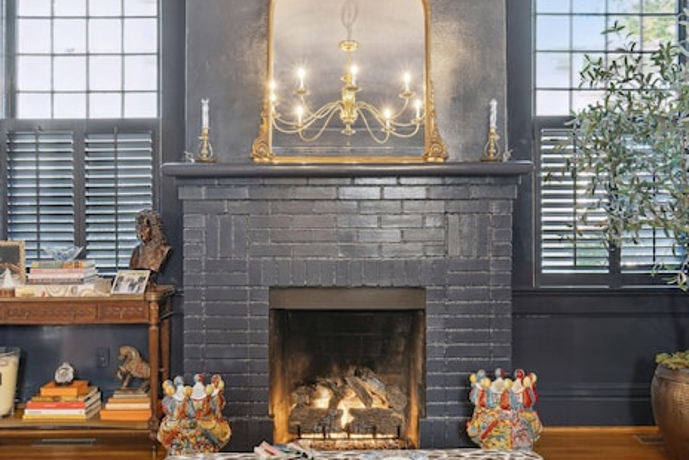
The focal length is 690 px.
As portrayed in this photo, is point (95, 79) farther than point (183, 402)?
Yes

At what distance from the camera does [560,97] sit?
13.9ft

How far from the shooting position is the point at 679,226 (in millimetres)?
3368

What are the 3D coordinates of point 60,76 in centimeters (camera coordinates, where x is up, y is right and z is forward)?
(96, -177, 432)

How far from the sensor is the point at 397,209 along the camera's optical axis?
359 cm

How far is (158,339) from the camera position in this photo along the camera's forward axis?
12.8 ft

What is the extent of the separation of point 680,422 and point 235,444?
2218 mm

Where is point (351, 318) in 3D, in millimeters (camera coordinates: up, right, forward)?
(-492, 37, 3880)

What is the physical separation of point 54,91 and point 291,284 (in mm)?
2034

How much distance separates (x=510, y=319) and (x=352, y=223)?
0.96 metres

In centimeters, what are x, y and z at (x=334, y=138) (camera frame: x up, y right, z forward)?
(49, -5, 367)

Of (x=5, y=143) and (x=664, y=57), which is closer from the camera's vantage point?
(x=664, y=57)

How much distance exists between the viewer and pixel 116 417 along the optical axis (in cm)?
388

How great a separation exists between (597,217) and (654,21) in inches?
50.0

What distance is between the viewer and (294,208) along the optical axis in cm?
360

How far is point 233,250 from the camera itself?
11.9ft

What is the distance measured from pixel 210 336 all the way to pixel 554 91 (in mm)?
2505

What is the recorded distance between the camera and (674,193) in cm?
336

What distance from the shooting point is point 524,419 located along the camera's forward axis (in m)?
3.41

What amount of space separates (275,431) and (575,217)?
2.14 m

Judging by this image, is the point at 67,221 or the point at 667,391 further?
the point at 67,221
